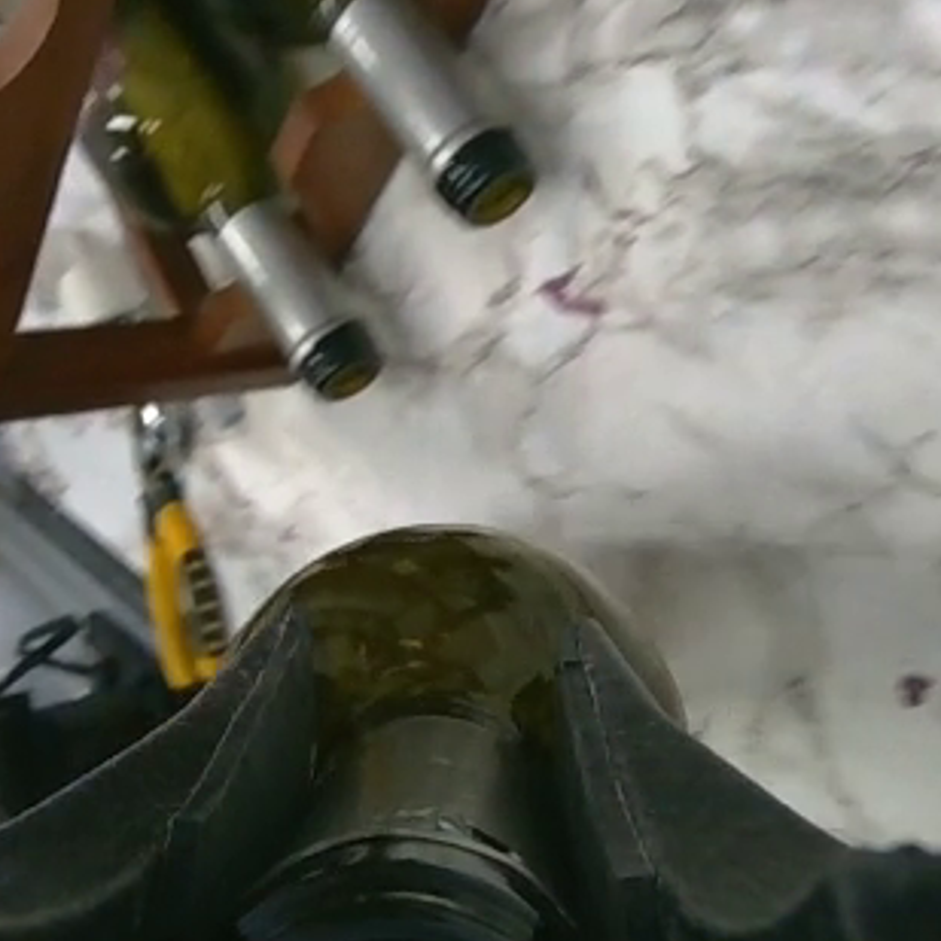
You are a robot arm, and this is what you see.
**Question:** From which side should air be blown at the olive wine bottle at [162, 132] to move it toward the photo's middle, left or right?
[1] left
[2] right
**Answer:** 1

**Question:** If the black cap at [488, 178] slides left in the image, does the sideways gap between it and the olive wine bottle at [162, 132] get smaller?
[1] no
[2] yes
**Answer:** 2

